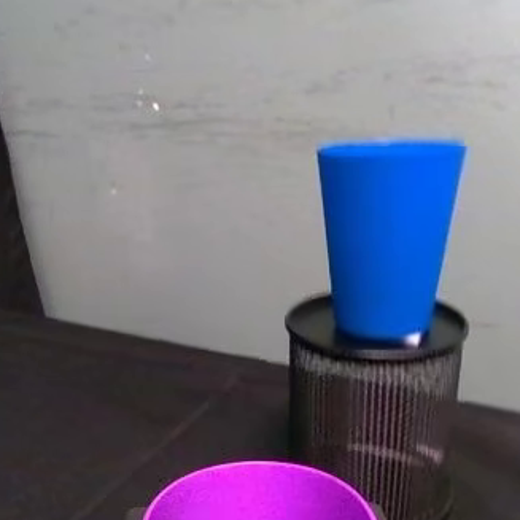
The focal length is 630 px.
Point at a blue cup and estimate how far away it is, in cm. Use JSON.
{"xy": [388, 190], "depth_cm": 25.0}
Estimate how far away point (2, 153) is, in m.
0.928
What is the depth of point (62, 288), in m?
1.015
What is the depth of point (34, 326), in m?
0.591
